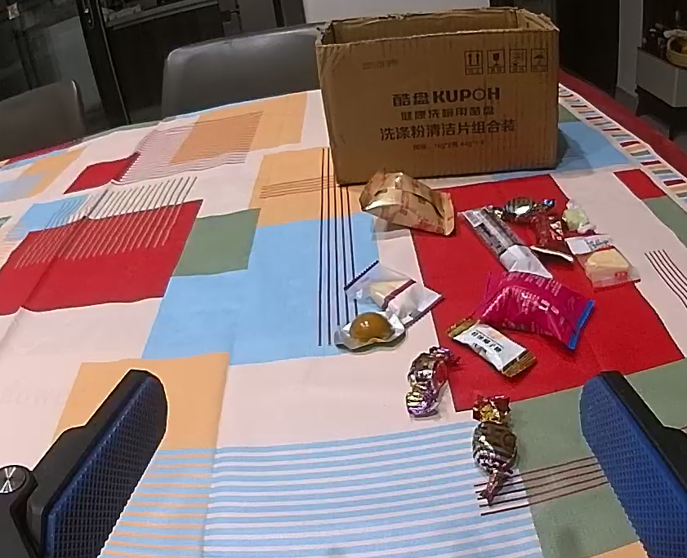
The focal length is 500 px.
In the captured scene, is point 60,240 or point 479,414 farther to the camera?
point 60,240

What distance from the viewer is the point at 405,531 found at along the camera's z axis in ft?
0.751

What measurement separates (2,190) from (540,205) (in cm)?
83.8

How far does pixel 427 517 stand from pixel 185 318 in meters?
0.243

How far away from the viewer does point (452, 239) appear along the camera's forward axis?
42.1cm

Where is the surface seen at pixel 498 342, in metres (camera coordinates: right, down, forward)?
(0.097, 0.041, 0.306)

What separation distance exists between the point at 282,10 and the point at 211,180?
110.2 cm

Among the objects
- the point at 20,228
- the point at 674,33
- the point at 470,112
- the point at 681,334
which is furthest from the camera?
the point at 674,33

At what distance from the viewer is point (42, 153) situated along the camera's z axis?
2.760 ft

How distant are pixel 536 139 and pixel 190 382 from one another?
393 millimetres

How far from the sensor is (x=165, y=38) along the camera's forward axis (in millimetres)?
3182

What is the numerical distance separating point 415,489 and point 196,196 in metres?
0.429

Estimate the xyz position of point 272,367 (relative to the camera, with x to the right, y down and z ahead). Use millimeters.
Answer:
(-48, 60, 334)

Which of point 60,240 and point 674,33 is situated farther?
point 674,33

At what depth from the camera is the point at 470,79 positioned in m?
0.436

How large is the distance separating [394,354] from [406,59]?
273 mm

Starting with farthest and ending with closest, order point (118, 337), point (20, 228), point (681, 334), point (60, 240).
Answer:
point (20, 228) > point (60, 240) > point (118, 337) > point (681, 334)

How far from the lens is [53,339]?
1.260 feet

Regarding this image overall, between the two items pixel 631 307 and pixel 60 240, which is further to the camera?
pixel 60 240

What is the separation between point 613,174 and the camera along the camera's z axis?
18.44 inches

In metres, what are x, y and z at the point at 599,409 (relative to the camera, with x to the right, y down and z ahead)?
(0.057, 0.031, 0.101)

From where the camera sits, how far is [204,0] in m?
3.023

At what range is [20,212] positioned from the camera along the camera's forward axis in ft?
2.060
